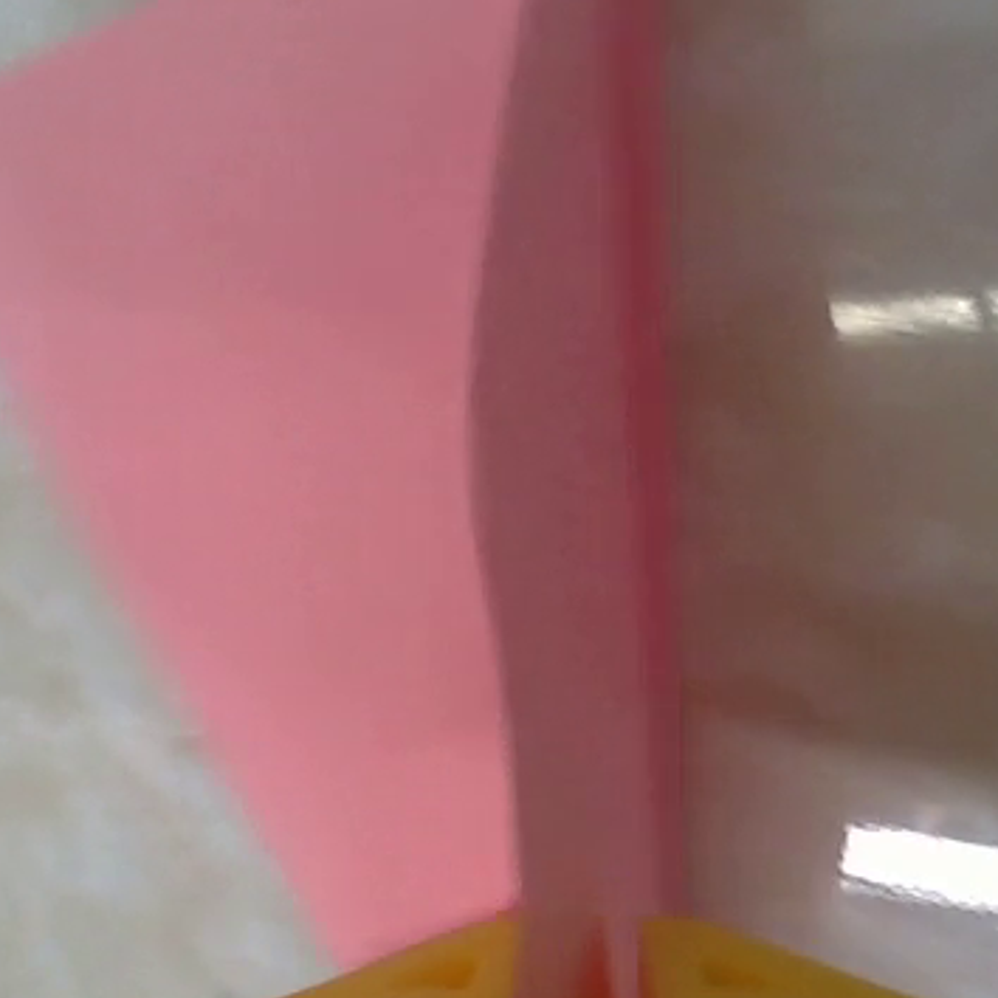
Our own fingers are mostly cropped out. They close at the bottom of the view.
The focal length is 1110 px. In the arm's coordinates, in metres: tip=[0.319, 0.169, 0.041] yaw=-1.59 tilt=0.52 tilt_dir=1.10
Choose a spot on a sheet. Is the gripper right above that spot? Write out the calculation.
Sheet: pixel (291, 455)
Going straight down, the gripper lands at: (717, 823)
Error right in the picture ≈ -0.052 m
Error up in the picture ≈ 0.037 m
Picture right, in the arm's axes = (cos(yaw), sin(yaw)) = (cos(-1.59), sin(-1.59)) = (-0.019, -1.000)
Picture up, in the arm's axes = (-sin(yaw), cos(yaw)) = (1.000, -0.019)
Move = error right · picture right + error up · picture up = -0.052 · (-0.019, -1.000) + 0.037 · (1.000, -0.019) = (0.038, 0.051) m
Target = tip + move = (0.319, 0.169) + (0.038, 0.051) = (0.357, 0.220) m
Length of the move = √(0.038² + 0.051²) = 0.064 m
Lined up (within 0.02 m)? 0.064 ≥ 0.02, so no
